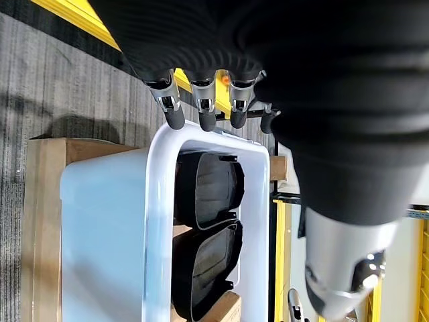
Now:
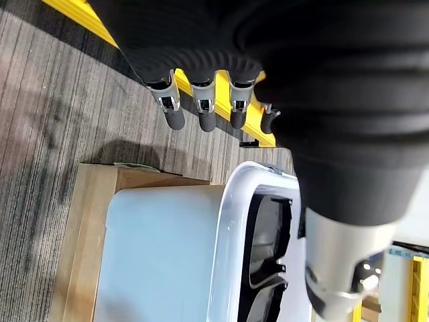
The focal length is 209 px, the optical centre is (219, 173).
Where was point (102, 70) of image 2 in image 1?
[41, 39]
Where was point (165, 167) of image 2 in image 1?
[127, 142]
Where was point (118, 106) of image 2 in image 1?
[64, 78]
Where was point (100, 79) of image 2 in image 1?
[39, 48]
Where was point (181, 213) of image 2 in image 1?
[124, 174]
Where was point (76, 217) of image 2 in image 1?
[32, 194]
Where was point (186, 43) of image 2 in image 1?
on the gripper
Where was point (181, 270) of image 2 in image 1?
[128, 223]
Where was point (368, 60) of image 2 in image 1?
on the gripper
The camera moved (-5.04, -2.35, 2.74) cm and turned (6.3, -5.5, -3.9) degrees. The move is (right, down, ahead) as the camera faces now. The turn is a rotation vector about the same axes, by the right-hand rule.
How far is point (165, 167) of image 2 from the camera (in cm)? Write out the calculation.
Match in image 1: (127, 142)
Lens distortion: small
Corrected for the turn = (127, 142) rotated by (-6.3, 5.5, 3.9) degrees = (152, 161)
Shift in x = 152 - 165 = -13 px
Pixels from centre = 152 - 219 = -67 px
Depth = (focal length · move right - pixels from centre · move ahead) / shift = (209 · (-5.04) - (-67) · 2.74) / (-13) = (-1053.36 - (-183.58)) / (-13) = -869.78 / (-13) = 66.9 cm
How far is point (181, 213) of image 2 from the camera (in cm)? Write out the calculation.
Match in image 1: (124, 174)
Lens distortion: small
Corrected for the turn = (124, 174) rotated by (-6.3, 5.5, 3.9) degrees = (146, 191)
Shift in x = 146 - 181 = -35 px
Pixels from centre = 146 - 219 = -73 px
Depth = (focal length · move right - pixels from centre · move ahead) / shift = (209 · (-5.04) - (-73) · 2.74) / (-35) = (-1053.36 - (-200.02)) / (-35) = -853.34 / (-35) = 24.4 cm
